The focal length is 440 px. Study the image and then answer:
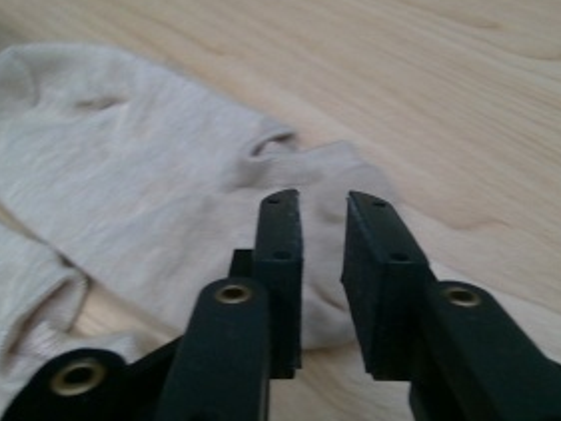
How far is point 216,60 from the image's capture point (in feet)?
0.631

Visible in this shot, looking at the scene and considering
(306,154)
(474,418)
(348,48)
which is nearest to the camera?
(474,418)

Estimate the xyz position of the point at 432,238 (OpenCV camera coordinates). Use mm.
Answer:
(51, 9, 144)

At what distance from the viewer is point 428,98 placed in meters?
0.177

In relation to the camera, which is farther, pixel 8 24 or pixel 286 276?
pixel 8 24

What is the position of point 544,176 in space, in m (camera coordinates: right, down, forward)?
(0.096, -0.012, 0.155)

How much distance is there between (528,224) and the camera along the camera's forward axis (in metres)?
0.145

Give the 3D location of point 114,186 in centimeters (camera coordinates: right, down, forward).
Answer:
(-5.8, -0.8, 15.4)

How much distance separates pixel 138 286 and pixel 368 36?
0.150 metres

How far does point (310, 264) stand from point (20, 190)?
106mm

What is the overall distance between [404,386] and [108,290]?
3.45 inches

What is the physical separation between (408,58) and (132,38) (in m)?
0.126

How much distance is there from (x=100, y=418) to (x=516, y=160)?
0.521ft

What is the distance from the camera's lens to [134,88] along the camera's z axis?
180mm

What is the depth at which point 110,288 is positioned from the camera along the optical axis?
0.120 metres

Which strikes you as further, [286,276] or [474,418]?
[286,276]

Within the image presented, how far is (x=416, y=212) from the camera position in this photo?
0.489ft

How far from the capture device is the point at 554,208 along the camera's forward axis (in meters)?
0.148

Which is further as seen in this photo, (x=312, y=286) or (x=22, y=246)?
(x=22, y=246)

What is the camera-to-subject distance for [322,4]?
0.211 metres

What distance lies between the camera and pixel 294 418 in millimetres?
117

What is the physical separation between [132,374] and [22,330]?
0.252ft

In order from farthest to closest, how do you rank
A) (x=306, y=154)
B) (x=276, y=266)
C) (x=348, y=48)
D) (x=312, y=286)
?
(x=348, y=48)
(x=306, y=154)
(x=312, y=286)
(x=276, y=266)
